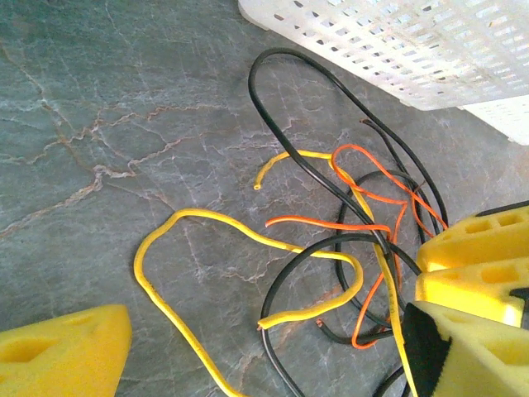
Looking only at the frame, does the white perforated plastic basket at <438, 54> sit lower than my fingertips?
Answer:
No.
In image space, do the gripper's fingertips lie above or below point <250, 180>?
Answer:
Below.
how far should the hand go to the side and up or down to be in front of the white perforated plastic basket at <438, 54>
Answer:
Right by 9.6 cm, up by 6.7 cm.
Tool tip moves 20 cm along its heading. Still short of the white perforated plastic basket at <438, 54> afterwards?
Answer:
No.
